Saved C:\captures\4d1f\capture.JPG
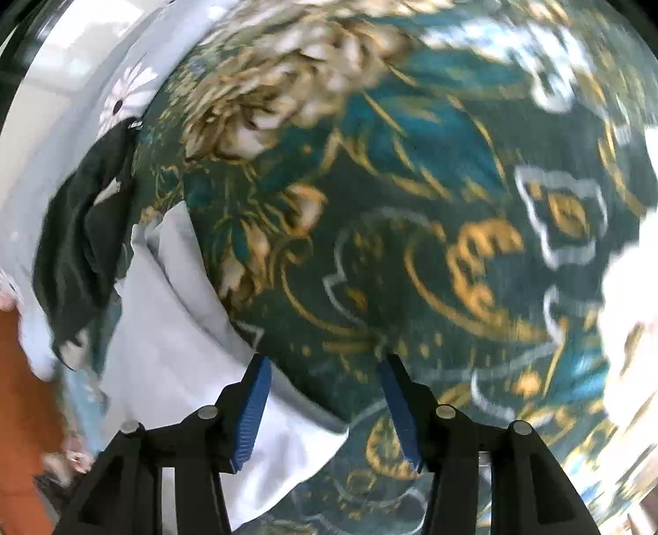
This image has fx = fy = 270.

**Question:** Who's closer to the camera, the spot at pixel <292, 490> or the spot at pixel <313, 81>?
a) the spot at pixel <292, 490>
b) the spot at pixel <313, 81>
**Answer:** a)

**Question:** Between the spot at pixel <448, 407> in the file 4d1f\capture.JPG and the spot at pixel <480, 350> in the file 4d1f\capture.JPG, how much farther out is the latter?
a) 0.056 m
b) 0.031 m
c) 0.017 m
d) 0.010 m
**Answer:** b)

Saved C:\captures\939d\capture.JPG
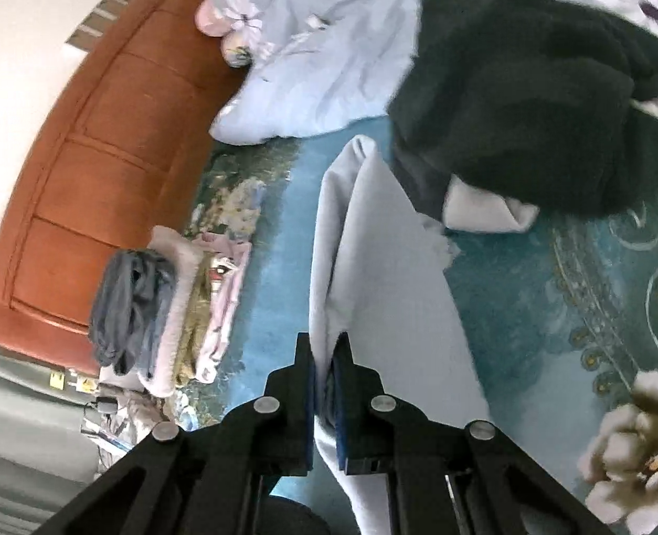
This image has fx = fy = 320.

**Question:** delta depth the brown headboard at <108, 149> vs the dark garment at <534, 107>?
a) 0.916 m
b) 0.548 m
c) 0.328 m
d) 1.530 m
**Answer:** b)

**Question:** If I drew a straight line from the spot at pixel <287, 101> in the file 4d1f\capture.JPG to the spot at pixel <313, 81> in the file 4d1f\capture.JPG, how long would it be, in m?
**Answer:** 0.025 m.

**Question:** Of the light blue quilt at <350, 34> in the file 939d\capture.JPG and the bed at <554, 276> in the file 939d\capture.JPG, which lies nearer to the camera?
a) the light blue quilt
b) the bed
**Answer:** b)

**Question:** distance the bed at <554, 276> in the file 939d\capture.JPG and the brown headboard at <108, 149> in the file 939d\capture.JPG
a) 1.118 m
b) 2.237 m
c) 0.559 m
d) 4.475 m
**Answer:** a)

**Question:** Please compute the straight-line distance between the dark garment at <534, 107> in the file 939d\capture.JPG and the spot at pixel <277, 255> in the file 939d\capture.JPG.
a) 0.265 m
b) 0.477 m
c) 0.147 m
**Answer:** b)

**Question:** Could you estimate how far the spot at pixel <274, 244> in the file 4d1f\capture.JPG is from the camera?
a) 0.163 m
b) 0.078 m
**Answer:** a)

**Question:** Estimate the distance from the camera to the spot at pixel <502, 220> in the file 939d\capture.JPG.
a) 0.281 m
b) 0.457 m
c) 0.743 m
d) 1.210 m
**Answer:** a)

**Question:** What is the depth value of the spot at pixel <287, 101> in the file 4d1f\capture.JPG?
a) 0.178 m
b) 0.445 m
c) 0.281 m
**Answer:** a)

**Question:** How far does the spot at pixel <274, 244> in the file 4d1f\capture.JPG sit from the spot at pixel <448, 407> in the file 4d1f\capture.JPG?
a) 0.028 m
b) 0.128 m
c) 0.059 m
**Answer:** b)

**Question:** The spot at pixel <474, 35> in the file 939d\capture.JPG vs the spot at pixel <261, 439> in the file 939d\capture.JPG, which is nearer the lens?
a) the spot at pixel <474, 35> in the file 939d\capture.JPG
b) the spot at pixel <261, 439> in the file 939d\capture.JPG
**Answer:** b)

